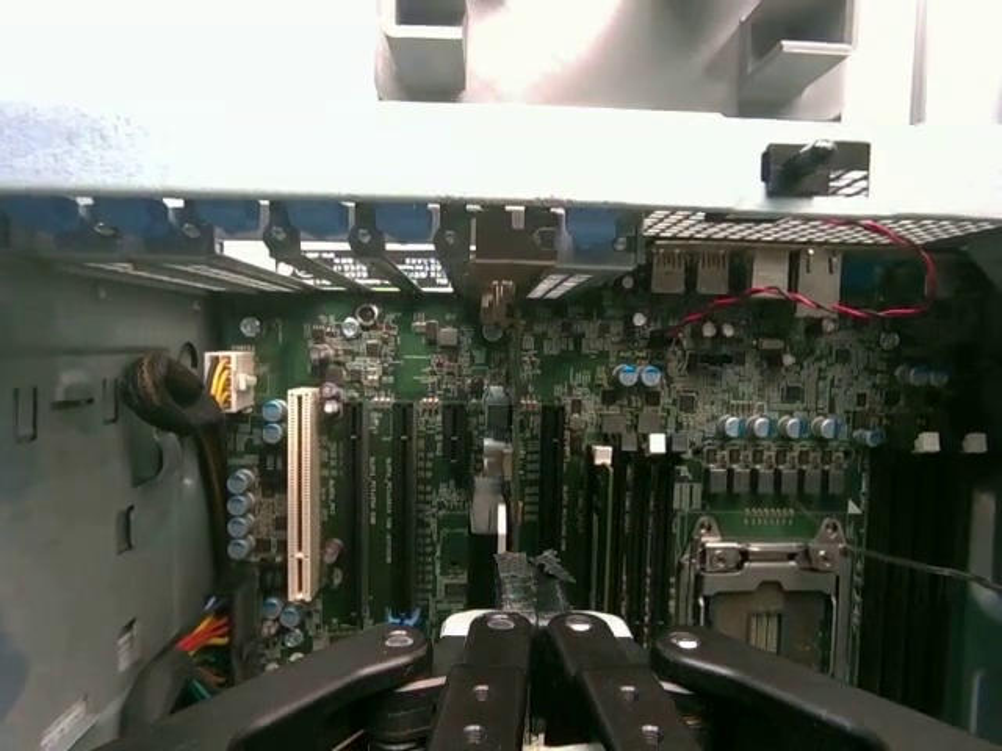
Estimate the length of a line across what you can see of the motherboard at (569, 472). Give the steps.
Actual size ≈ 27.3 cm
Endpoints: (231, 466), (868, 478)
Size in the image = √((868 − 231)² + (478 − 466)²) = 637 px
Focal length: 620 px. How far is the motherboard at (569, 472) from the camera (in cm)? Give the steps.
Depth = focal length × actual size / size in the image = 620 × 27.3 / 637 = 26.6 cm
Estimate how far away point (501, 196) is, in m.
0.106
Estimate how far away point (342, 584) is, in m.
0.260
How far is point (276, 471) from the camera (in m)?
0.256
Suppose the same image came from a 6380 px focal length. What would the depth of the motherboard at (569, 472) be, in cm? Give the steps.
Depth = focal length × actual size / size in the image = 6380 × 27.3 / 637 = 273.4 cm
